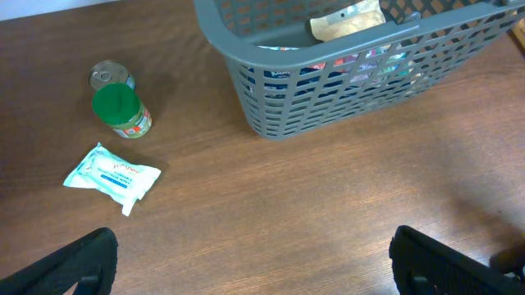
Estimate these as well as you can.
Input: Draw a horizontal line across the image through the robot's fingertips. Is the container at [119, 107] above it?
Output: Yes.
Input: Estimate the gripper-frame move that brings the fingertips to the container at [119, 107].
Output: Left: 22.5cm / down: 5.4cm / forward: 32.8cm.
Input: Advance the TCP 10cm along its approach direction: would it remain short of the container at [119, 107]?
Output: Yes.
